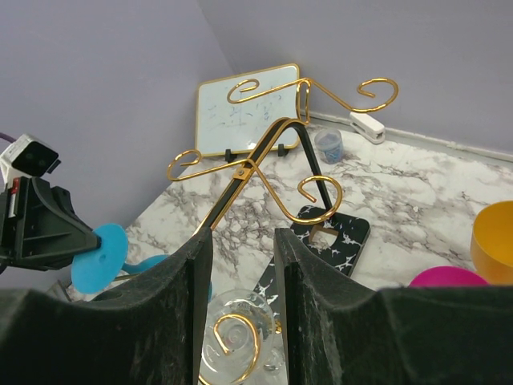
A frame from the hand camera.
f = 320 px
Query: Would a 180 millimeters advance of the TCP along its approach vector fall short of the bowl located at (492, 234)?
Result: no
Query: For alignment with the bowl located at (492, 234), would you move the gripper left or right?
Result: right
